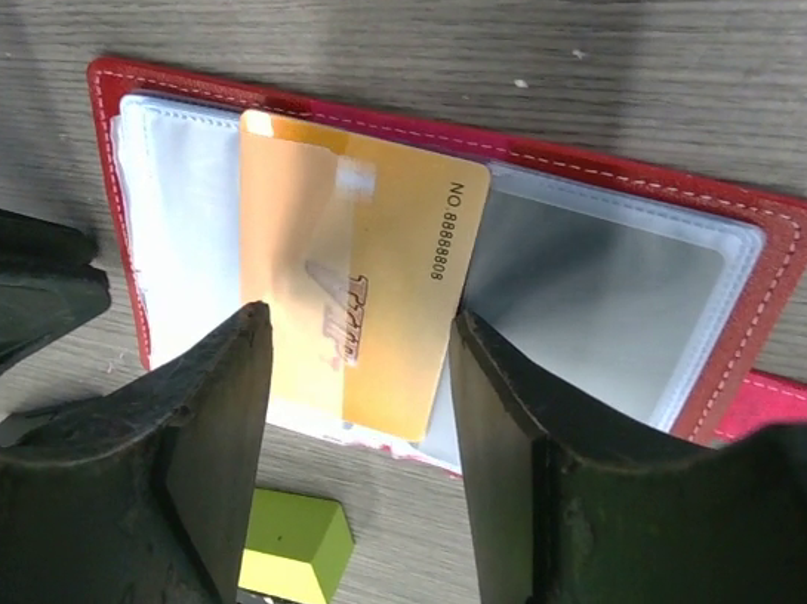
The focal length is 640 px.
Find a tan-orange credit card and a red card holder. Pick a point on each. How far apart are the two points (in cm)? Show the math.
Tan-orange credit card: pixel (362, 205), depth ≈ 14.5 cm
Red card holder: pixel (785, 216), depth ≈ 11.8 cm
Difference in the image plane ≈ 7.9 cm
Depth difference = 14.5 - 11.8 = 2.7 cm
Straight-line distance = √(difference in the image plane² + depth difference²) = √(7.9² + 2.7²) = 8.3 cm
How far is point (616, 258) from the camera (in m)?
0.14
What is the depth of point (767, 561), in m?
0.04
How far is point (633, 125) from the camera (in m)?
0.12
